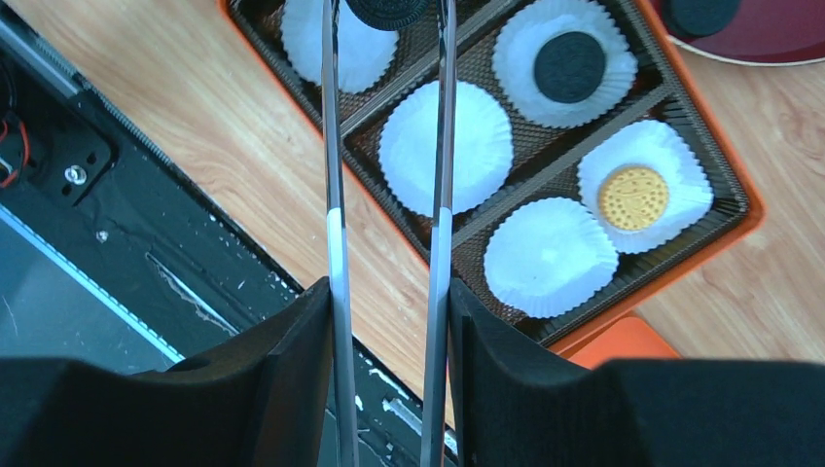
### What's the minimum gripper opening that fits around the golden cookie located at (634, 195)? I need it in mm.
About 50 mm.

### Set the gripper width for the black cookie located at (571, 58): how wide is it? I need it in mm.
About 47 mm.

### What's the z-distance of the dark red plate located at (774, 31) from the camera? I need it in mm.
About 284 mm.

